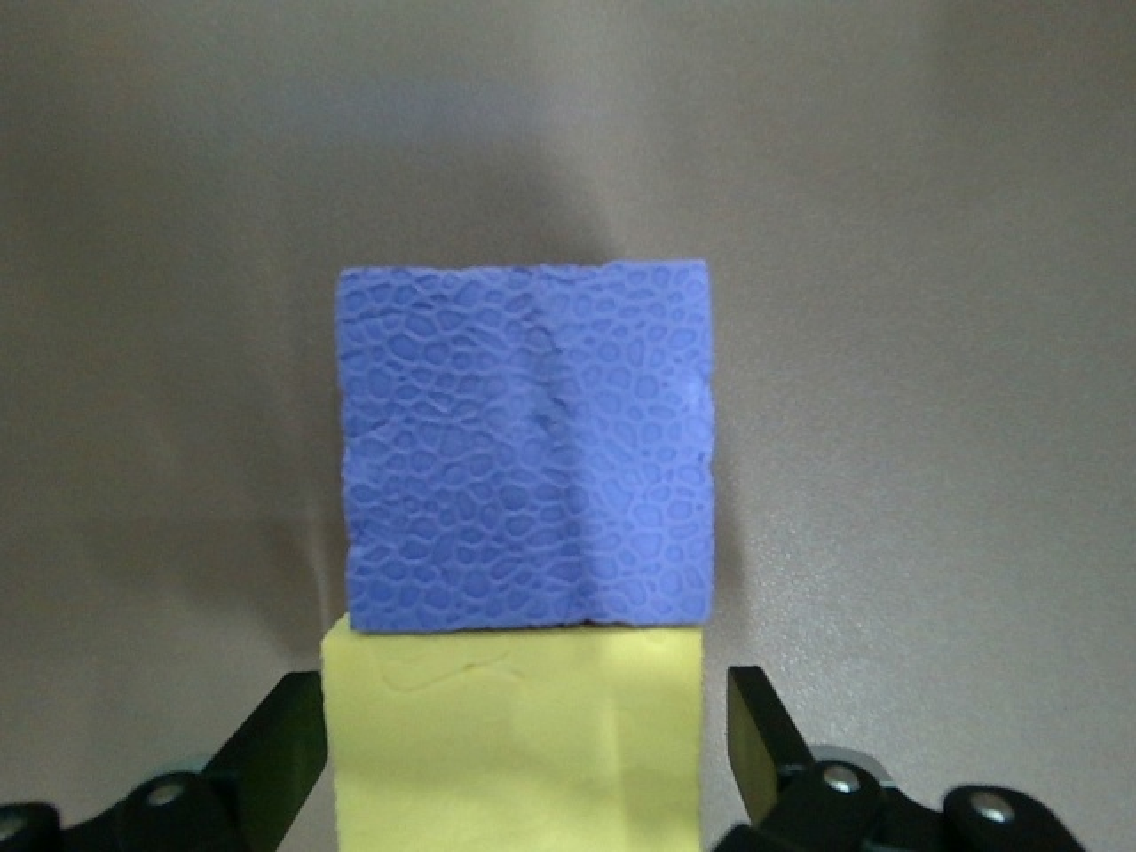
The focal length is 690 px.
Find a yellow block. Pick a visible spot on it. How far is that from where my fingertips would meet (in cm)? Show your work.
Where the fingertips would meet: at (526, 679), depth: about 16.4 cm
Yellow block: at (499, 741), depth: about 11.3 cm
Ahead = object depth - fingertip depth = 11.3 - 16.4 = -5.1 cm
Right of the fingertips: about -0.1 cm
Down from the fingertips: about -0.8 cm
Total distance = sqrt(ahead^2 + right^2 + down^2) = sqrt((-5.1)^2 + (-0.1)^2 + (-0.8)^2) = 5.2 cm
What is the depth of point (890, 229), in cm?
16.5
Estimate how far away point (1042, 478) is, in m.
0.167
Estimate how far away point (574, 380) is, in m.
0.109
